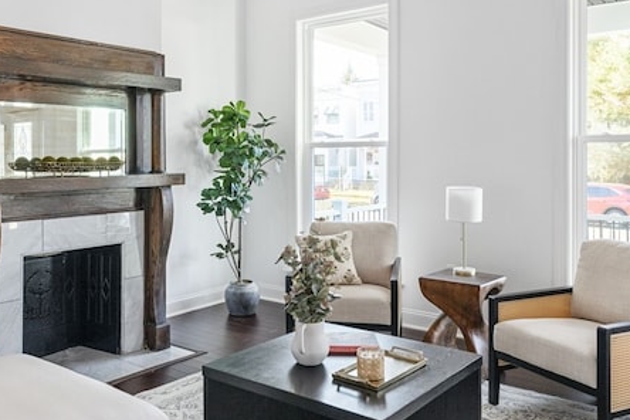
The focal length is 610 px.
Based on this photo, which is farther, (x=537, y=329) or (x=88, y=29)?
(x=88, y=29)

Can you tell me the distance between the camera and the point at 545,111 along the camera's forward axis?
4.14 m

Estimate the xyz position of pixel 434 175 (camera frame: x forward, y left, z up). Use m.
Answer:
(4.64, -0.90, 0.27)

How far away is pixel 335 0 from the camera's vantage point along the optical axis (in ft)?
16.6

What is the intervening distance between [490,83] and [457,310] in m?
1.61

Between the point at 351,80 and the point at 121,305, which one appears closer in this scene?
the point at 121,305

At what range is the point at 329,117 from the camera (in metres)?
5.35

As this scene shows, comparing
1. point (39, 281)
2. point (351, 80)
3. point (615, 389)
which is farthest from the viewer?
point (351, 80)

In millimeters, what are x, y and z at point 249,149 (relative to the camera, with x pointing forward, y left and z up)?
(4986, 548, 500)

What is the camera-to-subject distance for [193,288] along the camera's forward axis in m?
5.31

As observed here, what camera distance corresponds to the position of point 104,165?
12.8 feet

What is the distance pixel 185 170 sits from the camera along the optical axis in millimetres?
5114

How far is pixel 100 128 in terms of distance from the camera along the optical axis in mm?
3906

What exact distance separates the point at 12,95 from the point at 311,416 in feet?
8.03

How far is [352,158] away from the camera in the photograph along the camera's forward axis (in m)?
5.22

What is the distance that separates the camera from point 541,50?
4121 millimetres

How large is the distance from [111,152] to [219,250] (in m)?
1.76

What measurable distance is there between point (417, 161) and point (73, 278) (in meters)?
2.67

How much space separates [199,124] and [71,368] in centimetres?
234

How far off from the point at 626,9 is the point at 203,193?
327 cm

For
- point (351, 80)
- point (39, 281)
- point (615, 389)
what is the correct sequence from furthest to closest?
1. point (351, 80)
2. point (39, 281)
3. point (615, 389)

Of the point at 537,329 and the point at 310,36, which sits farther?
the point at 310,36

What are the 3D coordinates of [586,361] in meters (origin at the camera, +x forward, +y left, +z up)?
(2.83, -1.21, -0.67)
